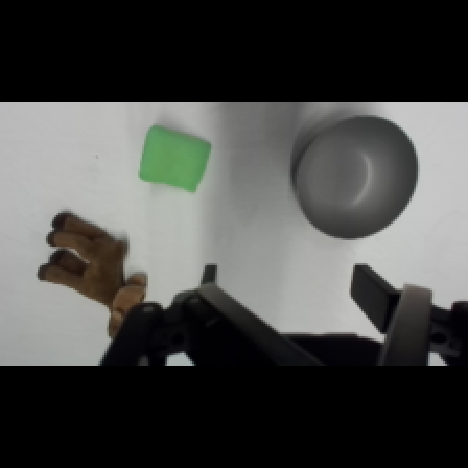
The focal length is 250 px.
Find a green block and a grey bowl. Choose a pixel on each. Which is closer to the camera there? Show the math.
Green block: pixel (172, 157), depth ~ 37.0 cm
Grey bowl: pixel (360, 174), depth ~ 41.7 cm
Depths: 37.0 < 41.7
Closer: green block
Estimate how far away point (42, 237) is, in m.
0.443
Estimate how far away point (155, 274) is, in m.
0.470
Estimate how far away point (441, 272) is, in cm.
48.0
